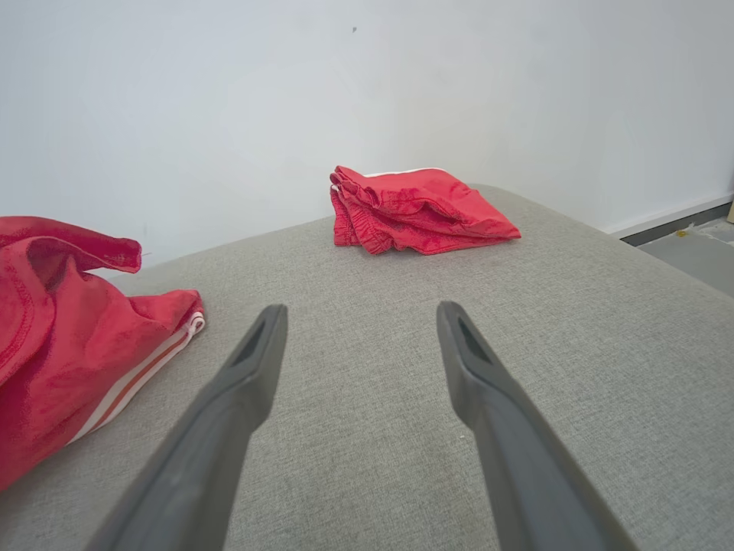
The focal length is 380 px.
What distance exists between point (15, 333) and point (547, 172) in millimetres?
788

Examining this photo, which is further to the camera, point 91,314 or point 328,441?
point 91,314

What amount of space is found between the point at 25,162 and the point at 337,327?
53.4 centimetres

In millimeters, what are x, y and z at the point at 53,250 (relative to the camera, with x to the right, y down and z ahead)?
(-192, -15, 230)

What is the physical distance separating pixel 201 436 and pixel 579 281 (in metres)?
0.292

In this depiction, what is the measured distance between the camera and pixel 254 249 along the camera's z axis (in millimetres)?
428

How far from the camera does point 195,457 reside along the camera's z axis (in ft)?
0.210

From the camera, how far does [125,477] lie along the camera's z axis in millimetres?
195

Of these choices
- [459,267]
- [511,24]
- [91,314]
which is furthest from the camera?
[511,24]

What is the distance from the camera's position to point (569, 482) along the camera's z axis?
59mm

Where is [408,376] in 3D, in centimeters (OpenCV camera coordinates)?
(2.6, 6.2, 22.5)

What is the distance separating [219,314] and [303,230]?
177mm

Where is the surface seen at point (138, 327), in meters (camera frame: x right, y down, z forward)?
(-0.141, 0.032, 0.231)

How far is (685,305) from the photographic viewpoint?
24.6cm

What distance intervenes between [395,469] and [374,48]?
58.0 cm

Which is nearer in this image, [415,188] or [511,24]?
[415,188]

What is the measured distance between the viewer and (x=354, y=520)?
0.163 meters

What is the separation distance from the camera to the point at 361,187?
0.331 meters

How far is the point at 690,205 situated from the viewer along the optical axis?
86.5cm

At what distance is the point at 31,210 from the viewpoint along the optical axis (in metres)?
0.533

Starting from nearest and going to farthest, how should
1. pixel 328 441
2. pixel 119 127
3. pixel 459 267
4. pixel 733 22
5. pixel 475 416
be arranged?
1. pixel 475 416
2. pixel 328 441
3. pixel 459 267
4. pixel 119 127
5. pixel 733 22

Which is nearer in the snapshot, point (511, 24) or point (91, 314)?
point (91, 314)

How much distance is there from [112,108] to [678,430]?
671 millimetres
